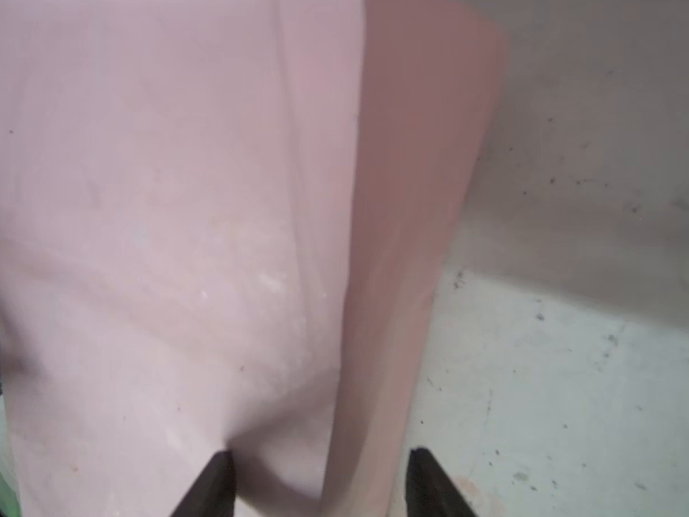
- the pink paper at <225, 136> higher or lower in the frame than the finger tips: Higher.
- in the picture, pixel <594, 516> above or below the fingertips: Below.
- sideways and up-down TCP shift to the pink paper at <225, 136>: 1.5 centimetres left; 7.5 centimetres up.
